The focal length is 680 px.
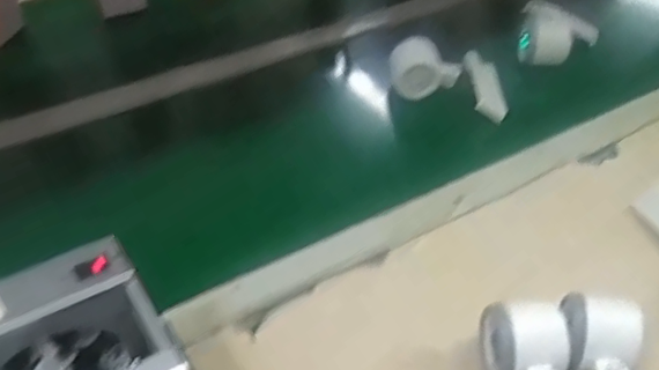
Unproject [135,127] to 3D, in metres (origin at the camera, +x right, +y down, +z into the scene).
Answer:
(-0.362, -0.107, 1.264)

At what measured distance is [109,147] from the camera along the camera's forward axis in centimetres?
127.2

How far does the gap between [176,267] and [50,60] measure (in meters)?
0.596

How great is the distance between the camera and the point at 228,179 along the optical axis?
140.3 centimetres

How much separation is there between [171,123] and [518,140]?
634mm

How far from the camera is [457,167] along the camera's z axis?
1095mm

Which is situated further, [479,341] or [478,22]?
[478,22]

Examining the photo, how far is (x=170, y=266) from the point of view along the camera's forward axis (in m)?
1.406

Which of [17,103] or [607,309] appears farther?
[17,103]

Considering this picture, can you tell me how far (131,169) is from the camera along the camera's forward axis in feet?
4.296

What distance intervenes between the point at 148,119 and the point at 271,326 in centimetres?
79.8

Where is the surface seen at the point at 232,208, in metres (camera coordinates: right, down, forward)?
(-0.202, 0.050, 1.414)

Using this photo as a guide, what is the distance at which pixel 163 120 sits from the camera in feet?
4.134

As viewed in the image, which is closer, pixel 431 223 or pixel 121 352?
pixel 121 352

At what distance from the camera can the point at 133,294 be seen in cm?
40.4

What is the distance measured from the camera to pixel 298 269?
0.598 meters

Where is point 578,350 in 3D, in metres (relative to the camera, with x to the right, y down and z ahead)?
(0.180, 0.120, 0.489)

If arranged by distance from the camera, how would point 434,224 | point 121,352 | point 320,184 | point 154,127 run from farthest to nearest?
point 320,184
point 154,127
point 434,224
point 121,352

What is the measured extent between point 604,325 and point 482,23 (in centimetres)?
95.4

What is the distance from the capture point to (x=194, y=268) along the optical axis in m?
1.415

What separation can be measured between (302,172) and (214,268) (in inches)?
12.29

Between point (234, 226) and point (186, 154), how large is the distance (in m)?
0.193

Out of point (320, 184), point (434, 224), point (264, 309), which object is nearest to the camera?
point (264, 309)
